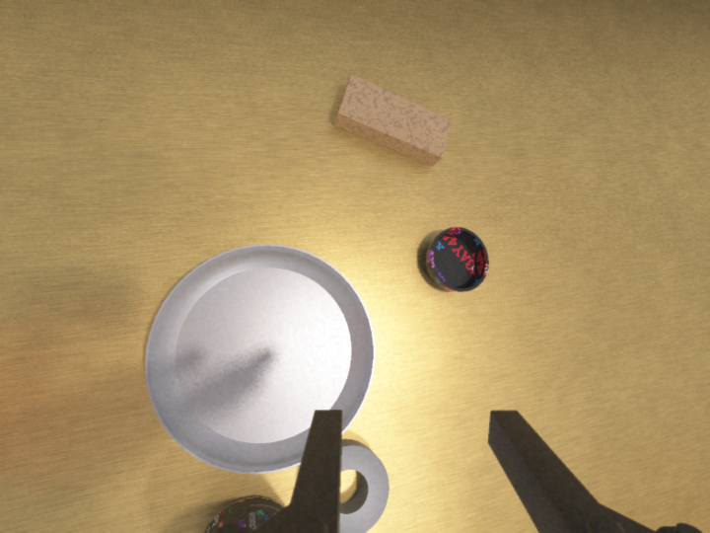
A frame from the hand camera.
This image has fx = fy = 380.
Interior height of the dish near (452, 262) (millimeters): 16 millimeters
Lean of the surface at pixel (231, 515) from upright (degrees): 0°
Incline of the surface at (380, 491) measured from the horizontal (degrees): 0°
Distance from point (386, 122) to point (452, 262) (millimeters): 146 millimeters
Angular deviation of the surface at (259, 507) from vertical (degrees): 0°
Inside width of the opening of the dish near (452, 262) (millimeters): 56 millimeters
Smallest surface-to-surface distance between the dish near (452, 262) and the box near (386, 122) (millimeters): 68 millimeters
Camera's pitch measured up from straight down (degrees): 18°
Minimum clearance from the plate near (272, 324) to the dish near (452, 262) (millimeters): 73 millimeters
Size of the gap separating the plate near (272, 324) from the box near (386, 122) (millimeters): 130 millimeters
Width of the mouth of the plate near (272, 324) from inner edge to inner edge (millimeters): 171 millimeters
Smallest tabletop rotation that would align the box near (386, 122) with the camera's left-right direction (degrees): 16°
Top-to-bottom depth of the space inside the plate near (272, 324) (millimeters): 15 millimeters
